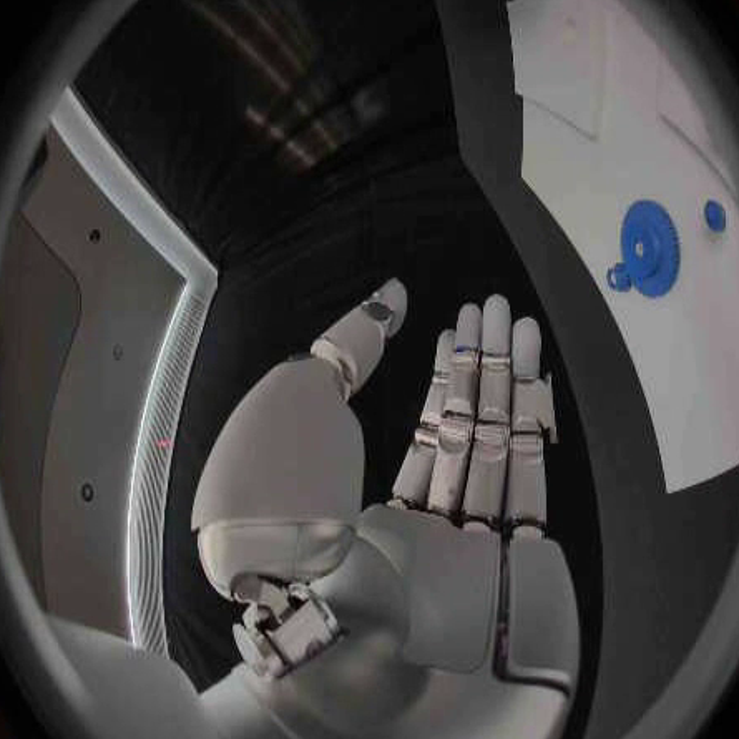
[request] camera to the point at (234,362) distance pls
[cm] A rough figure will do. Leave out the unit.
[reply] 109
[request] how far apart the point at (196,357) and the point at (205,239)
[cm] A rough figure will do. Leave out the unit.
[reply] 67
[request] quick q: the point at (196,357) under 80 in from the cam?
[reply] Yes
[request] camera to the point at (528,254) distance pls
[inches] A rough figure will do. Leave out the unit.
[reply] 12
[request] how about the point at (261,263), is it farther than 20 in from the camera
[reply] Yes
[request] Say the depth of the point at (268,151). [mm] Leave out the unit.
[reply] 933
